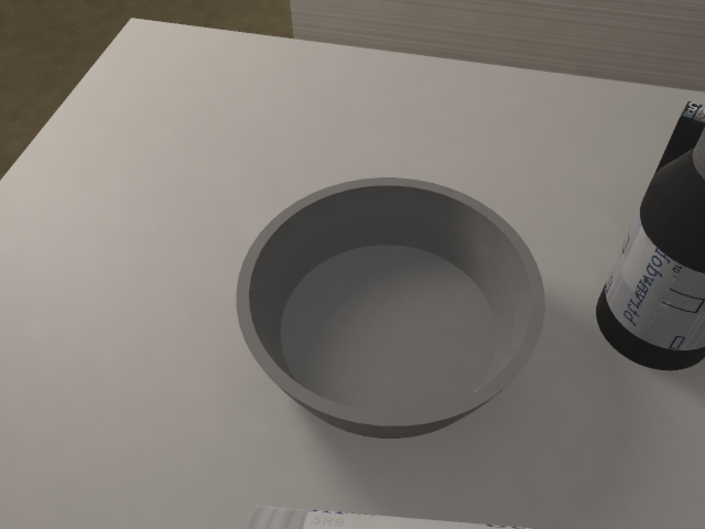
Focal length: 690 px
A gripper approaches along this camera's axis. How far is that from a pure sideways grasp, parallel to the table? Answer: 51 degrees.
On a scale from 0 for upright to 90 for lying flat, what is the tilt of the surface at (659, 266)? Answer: 0 degrees.
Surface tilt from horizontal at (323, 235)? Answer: 72 degrees.
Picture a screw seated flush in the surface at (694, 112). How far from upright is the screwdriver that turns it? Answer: 1 degree.
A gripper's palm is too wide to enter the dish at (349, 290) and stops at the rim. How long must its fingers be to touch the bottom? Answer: 2.8cm.
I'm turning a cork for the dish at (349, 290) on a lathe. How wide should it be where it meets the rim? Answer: 10.4cm.
